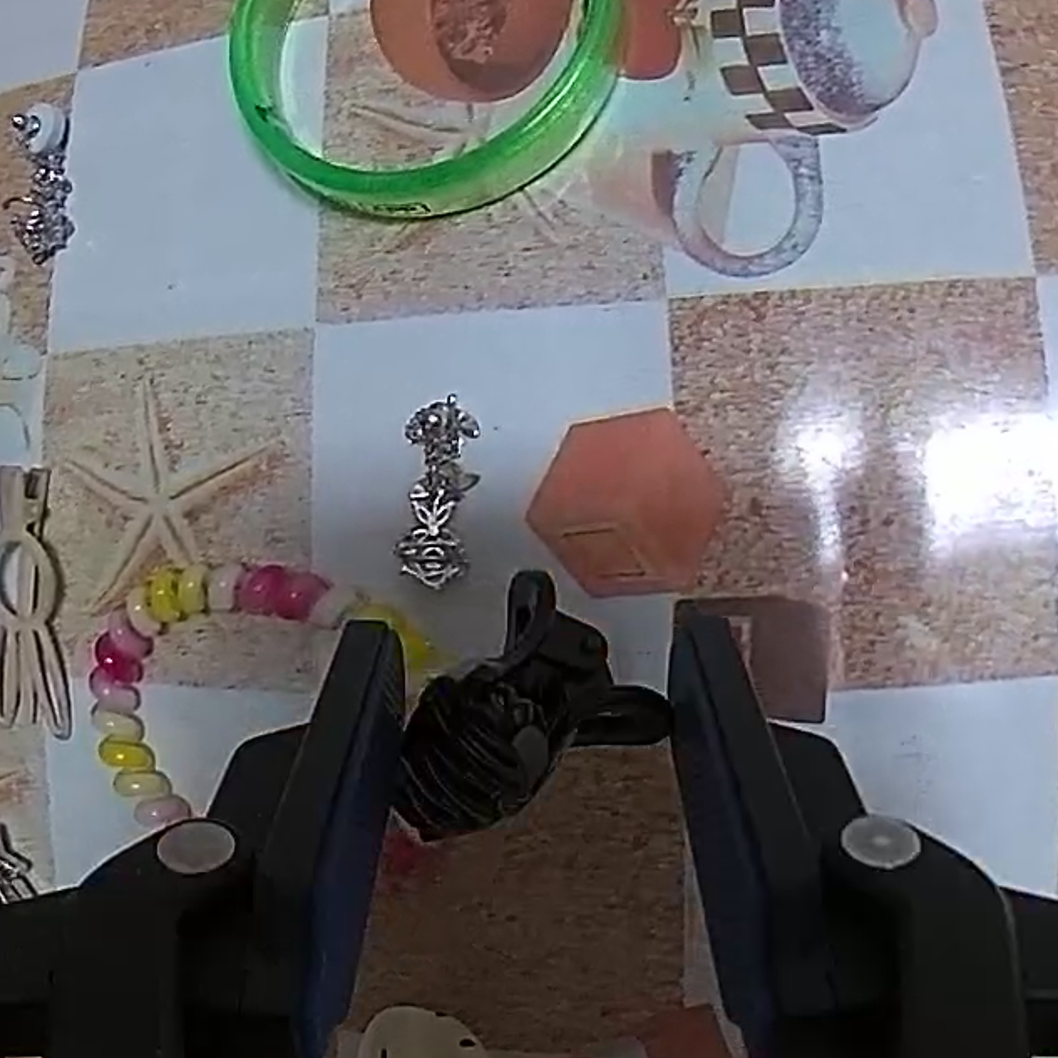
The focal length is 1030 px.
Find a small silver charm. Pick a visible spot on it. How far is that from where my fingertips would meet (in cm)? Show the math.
Where the fingertips would meet: at (539, 677), depth ≈ 12.9 cm
Small silver charm: at (441, 426), depth ≈ 17.8 cm
Forward = object depth − fingertip depth = 17.8 − 12.9 = 4.9 cm
Right of the fingertips ≈ -1.7 cm
Down from the fingertips ≈ -3.1 cm
Distance = √(forward² + right² + down²) = √(4.9² + (-1.7)² + (-3.1)²) = 6.0 cm
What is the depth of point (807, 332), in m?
0.167
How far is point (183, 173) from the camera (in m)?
0.199
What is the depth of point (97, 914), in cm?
6.4
